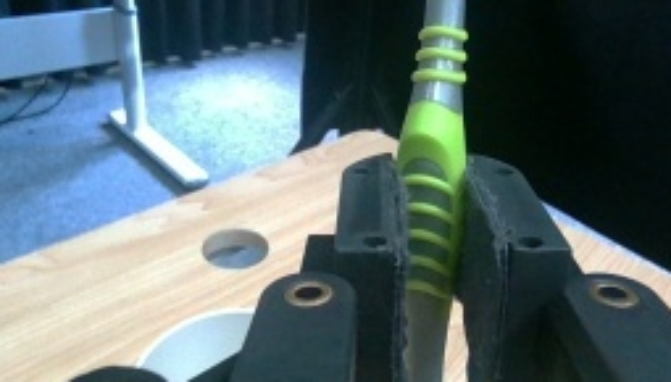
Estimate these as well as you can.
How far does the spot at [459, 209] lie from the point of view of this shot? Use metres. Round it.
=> 0.1 meters from the camera.
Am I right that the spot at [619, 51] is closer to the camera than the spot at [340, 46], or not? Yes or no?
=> Yes.
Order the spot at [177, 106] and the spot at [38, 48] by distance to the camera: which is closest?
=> Looks like the spot at [38, 48].
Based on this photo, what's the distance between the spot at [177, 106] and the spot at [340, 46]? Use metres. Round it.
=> Around 0.9 meters.
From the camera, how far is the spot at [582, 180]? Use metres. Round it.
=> I'd say 1.3 meters.
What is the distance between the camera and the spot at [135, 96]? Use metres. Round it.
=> Looks like 1.8 meters.
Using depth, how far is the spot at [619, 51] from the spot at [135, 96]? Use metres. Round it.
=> Somewhere around 1.4 meters.
